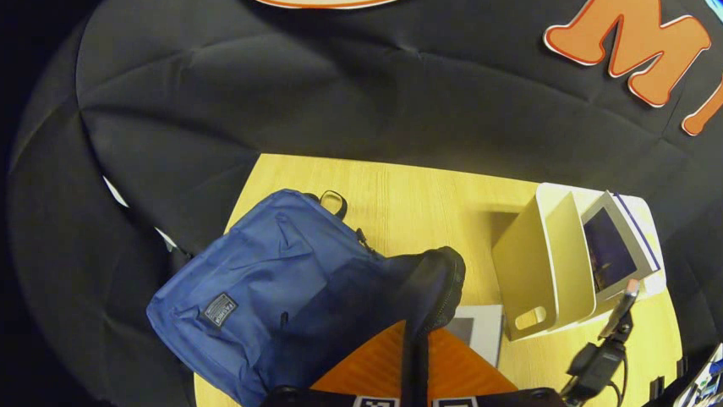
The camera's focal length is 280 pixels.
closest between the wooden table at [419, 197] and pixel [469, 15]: Pixel [469, 15].
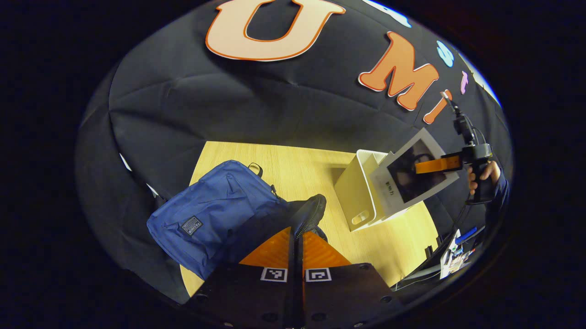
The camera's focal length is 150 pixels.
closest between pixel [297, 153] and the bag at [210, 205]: The bag at [210, 205].
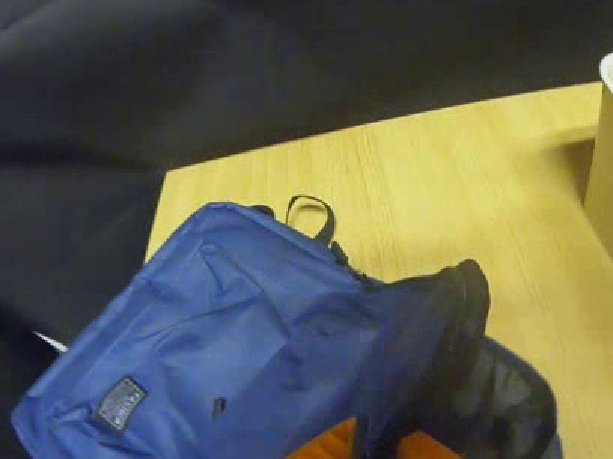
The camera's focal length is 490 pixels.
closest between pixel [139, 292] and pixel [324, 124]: Pixel [139, 292].
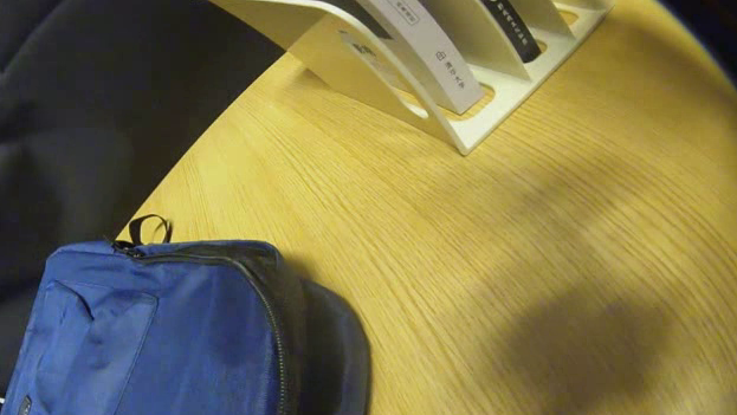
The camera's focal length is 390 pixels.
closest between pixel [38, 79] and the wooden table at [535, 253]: The wooden table at [535, 253].
